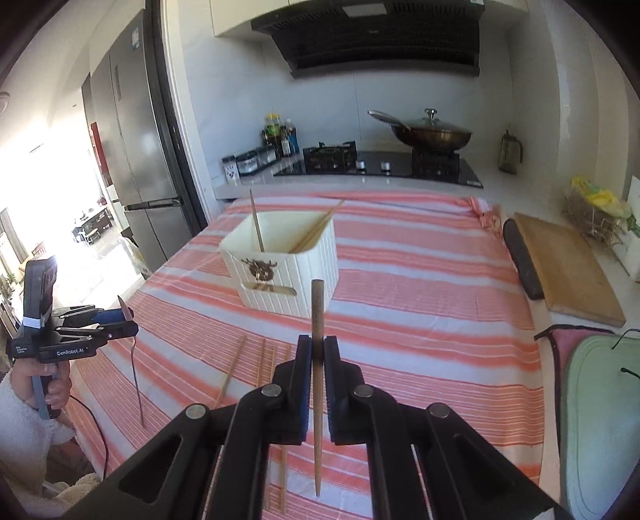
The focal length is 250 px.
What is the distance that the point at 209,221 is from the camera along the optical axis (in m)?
0.95

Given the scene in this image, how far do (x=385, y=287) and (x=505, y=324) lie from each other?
0.22m

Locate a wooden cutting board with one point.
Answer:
(564, 268)

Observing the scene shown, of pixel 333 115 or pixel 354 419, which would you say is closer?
pixel 354 419

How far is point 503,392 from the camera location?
0.22 m

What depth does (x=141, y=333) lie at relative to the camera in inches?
15.76

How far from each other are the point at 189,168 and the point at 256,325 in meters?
0.77

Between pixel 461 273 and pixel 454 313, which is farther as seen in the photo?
pixel 461 273

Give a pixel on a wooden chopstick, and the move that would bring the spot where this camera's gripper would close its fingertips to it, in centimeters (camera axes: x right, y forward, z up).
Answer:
(317, 320), offset (0.0, 0.0, 1.3)

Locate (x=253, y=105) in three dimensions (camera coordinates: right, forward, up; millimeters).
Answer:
(-317, 997, 867)

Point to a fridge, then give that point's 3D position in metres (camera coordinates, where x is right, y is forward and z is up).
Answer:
(132, 140), at (-0.926, 0.841, 0.689)

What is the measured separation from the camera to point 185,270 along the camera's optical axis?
0.55m

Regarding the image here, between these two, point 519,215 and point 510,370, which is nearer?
point 510,370

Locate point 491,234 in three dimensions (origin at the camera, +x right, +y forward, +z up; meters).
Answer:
(0.437, 0.494, 0.106)

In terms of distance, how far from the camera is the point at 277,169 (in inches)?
38.61

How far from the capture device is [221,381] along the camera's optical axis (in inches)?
12.35

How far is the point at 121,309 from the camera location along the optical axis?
0.24 metres

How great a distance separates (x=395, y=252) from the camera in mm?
488

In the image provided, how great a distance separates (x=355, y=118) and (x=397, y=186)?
2.140ft

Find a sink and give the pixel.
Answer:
(600, 420)

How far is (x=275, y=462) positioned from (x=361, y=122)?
1.31 metres
